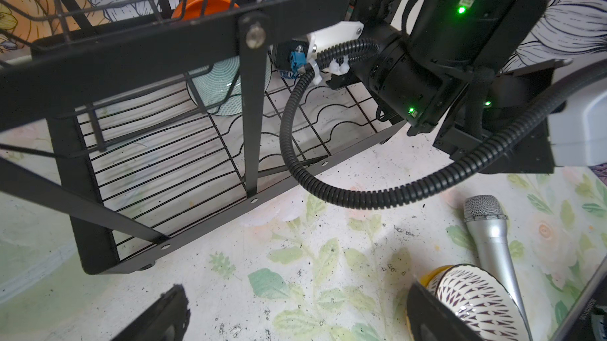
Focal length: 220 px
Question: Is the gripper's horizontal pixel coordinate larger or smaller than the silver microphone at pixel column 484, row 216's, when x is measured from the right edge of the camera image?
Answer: Larger.

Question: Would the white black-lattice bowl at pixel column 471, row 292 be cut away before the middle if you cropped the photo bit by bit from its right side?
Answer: Yes.

